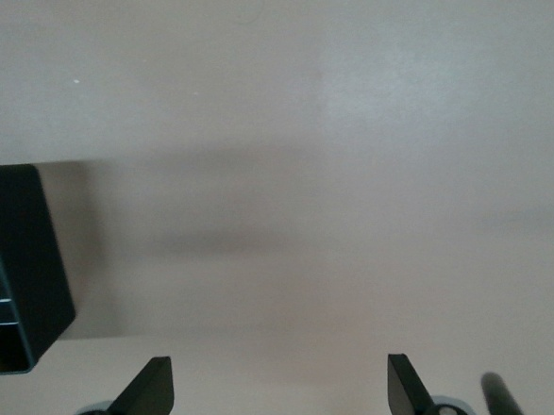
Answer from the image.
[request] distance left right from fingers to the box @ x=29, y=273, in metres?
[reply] Left by 0.299 metres
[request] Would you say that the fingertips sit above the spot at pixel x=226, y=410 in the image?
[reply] Yes
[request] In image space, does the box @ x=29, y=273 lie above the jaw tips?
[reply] Yes
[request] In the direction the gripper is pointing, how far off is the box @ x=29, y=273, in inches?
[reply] 9.8 inches
